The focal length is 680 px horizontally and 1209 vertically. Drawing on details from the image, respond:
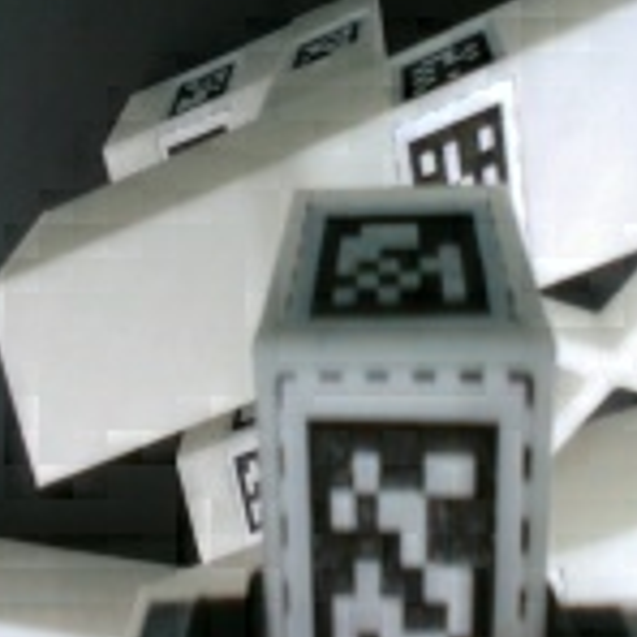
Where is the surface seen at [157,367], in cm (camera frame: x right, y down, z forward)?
(-3.8, 0.7, 16.3)

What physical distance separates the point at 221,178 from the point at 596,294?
15.7 cm

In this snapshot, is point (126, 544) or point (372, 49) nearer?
point (372, 49)

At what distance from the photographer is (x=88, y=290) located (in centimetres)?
16.0

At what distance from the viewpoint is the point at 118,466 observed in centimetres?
28.6

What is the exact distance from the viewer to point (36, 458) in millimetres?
174

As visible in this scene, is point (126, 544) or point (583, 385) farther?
point (126, 544)

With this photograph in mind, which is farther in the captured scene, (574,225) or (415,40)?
(415,40)

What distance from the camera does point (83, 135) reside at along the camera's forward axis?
25.4 centimetres

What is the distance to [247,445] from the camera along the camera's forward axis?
0.241 meters

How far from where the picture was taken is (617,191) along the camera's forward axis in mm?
137

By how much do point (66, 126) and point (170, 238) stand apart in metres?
0.119

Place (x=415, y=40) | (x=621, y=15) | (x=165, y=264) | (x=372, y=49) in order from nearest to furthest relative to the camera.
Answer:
(x=621, y=15)
(x=165, y=264)
(x=372, y=49)
(x=415, y=40)

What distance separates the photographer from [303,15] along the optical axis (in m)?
0.236

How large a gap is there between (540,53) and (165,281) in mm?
86

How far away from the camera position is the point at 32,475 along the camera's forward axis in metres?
0.290

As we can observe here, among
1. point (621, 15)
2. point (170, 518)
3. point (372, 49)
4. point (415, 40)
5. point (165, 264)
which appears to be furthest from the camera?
point (170, 518)

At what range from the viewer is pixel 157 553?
29.5cm

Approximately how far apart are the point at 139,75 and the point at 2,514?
5.02 inches

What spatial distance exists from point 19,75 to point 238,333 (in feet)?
0.454

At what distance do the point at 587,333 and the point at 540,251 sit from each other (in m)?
0.025

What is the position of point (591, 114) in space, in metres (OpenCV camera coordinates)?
(0.055, -0.023, 0.134)

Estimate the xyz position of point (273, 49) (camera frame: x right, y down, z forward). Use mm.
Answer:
(-15, -50, 225)
